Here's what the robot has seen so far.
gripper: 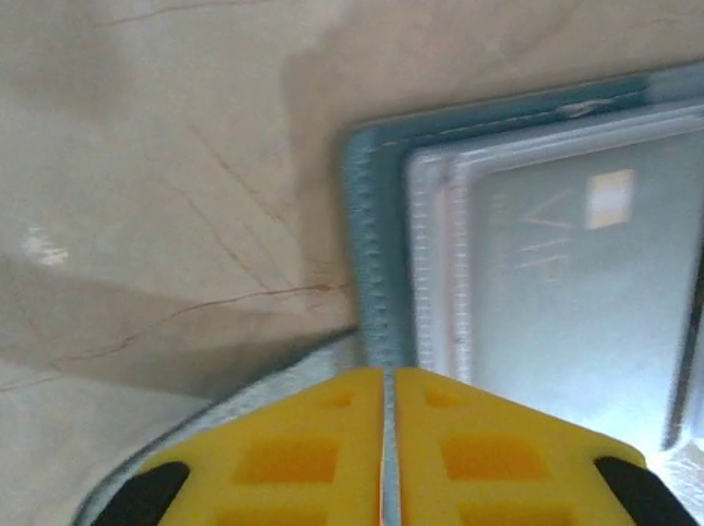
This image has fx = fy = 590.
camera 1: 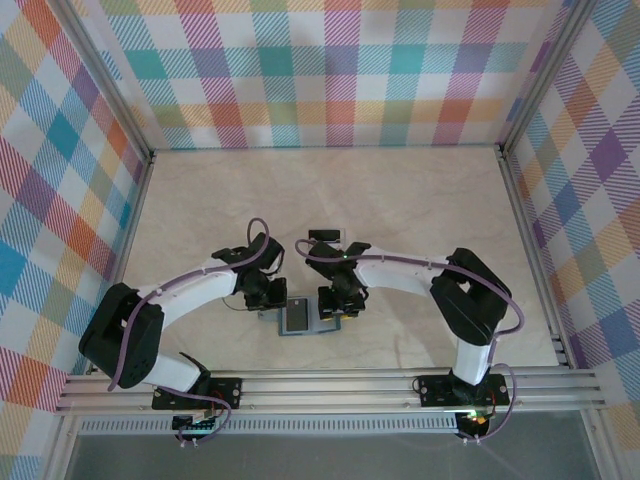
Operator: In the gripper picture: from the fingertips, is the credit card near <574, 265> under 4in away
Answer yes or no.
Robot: yes
